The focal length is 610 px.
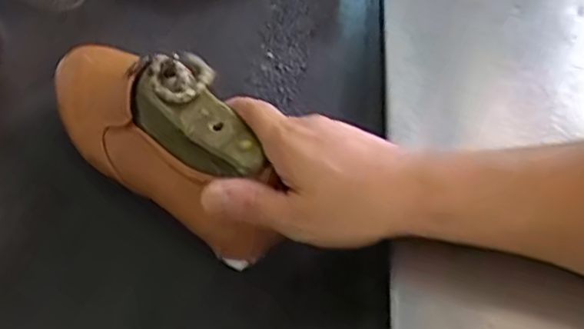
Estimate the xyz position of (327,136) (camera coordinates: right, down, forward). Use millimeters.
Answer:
(21, -16, 353)

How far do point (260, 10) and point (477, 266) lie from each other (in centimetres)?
39.6

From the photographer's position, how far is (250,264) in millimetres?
399

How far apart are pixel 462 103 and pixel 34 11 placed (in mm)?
500

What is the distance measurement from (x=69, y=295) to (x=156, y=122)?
125mm

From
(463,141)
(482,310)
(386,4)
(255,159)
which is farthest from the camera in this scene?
(386,4)

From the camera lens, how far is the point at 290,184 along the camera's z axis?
350mm

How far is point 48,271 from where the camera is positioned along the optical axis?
0.408 meters

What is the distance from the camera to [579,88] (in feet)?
1.467

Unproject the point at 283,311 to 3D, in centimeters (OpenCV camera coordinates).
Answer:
(-0.5, 9.2, 38.1)

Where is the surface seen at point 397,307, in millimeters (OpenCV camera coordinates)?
(57, 77, 330)

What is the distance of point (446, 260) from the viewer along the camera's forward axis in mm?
341

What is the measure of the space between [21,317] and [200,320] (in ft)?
0.371

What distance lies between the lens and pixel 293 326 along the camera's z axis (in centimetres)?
37.3

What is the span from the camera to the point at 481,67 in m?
0.454

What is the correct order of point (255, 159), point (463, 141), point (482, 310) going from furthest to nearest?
point (463, 141) > point (255, 159) > point (482, 310)

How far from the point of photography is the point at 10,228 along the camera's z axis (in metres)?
0.436

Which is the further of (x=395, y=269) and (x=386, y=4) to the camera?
(x=386, y=4)

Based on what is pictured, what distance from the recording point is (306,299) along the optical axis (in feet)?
1.269

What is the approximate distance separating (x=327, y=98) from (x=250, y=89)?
70 mm

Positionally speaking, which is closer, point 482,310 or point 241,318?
point 482,310

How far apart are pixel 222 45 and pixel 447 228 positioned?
1.094ft

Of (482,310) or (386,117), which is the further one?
(386,117)
